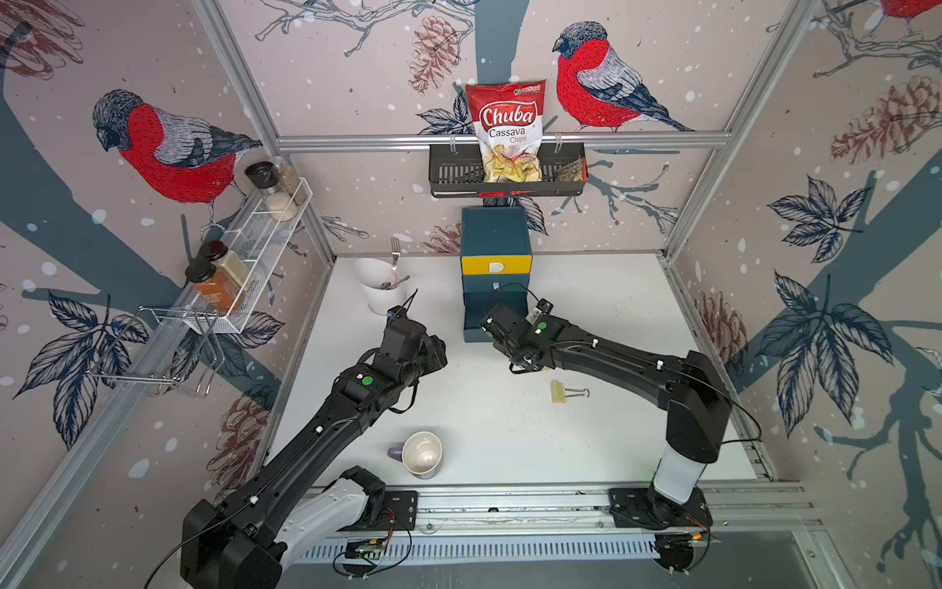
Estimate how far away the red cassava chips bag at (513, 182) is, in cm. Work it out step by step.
True size ≈ 14.2 cm
Edges: (485, 182), (541, 182)
Size in pixels = 541 - 485 = 56 px
Focal length ≈ 360 px
Depth = focal length × true size / size in pixels = 360 × 14.2 / 56 = 91.3 cm
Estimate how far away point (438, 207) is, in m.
1.15
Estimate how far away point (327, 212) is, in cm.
114.1
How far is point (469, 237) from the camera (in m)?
0.97
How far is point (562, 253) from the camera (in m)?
1.25
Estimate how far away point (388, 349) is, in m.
0.58
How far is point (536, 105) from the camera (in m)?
0.82
